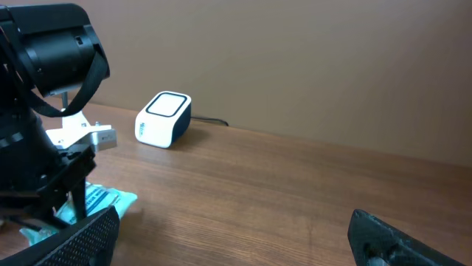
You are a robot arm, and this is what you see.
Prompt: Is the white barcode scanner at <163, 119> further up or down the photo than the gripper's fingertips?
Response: The white barcode scanner at <163, 119> is further up in the photo.

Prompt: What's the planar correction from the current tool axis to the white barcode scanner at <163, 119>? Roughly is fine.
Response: Move the gripper 15 cm to the left and 11 cm down.

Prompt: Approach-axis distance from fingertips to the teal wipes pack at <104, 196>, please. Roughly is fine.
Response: The teal wipes pack at <104, 196>: 17 cm.

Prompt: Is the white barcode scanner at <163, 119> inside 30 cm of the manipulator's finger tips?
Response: no

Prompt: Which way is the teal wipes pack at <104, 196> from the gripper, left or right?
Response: Pretty sure it's left.

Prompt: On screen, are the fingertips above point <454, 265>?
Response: Yes.

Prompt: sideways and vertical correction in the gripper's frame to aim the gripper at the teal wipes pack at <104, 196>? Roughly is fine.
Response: To center the teal wipes pack at <104, 196> on the tool axis, the gripper moves 17 cm to the left and 13 cm down.

